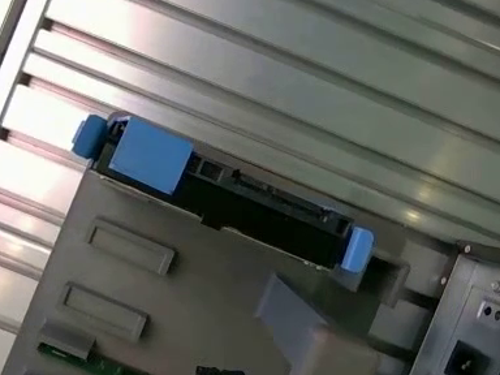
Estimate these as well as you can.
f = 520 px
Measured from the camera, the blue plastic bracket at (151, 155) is 18.6 cm away.
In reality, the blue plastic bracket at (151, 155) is 2.6 cm wide.
